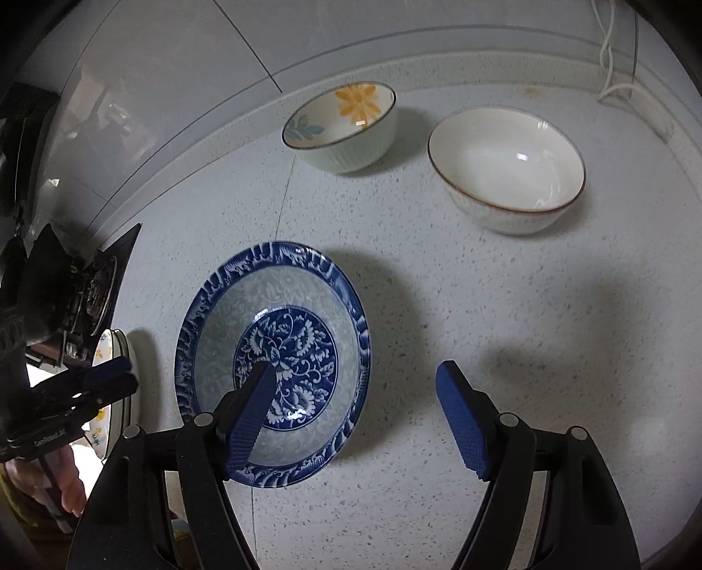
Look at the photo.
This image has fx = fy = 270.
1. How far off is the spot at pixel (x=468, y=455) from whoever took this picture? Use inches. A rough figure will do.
~3 inches
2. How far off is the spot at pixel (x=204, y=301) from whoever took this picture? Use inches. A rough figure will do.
~8 inches
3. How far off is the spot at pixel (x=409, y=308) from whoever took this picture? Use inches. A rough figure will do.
~7 inches
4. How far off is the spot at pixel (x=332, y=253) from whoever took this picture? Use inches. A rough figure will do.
~8 inches
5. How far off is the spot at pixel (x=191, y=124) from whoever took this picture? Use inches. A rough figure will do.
~13 inches
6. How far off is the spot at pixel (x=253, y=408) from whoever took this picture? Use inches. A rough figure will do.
~3 inches
